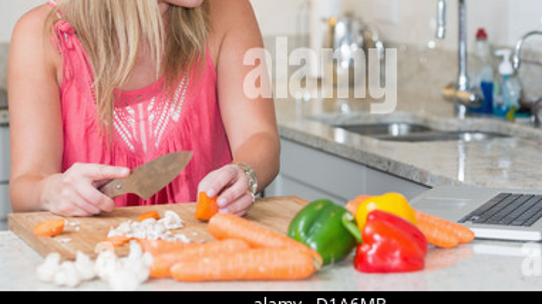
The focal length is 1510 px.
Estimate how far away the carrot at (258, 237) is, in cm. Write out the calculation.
Edges: (207, 224), (320, 256)
Actual size ≈ 14.7 cm
Size in pixels = √((320 − 207)² + (256 − 224)²) = 117 px
Distance = focal length × actual size / size in pixels = 1510 × 14.7 / 117 = 189.7 cm
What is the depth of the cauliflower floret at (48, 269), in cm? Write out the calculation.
Edges: (54, 252), (42, 281)
Actual size ≈ 3.7 cm
Size in pixels = √((54 − 42)² + (281 − 252)²) = 31 px
Distance = focal length × actual size / size in pixels = 1510 × 3.7 / 31 = 180.2 cm
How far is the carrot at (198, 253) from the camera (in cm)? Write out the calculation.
Edges: (149, 271), (246, 243)
Actual size ≈ 12.2 cm
Size in pixels = √((246 − 149)² + (271 − 243)²) = 101 px
Distance = focal length × actual size / size in pixels = 1510 × 12.2 / 101 = 182.4 cm
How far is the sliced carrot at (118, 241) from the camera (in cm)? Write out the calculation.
Edges: (106, 243), (131, 238)
Actual size ≈ 3.2 cm
Size in pixels = √((131 − 106)² + (243 − 238)²) = 25 px
Distance = focal length × actual size / size in pixels = 1510 × 3.2 / 25 = 193.3 cm
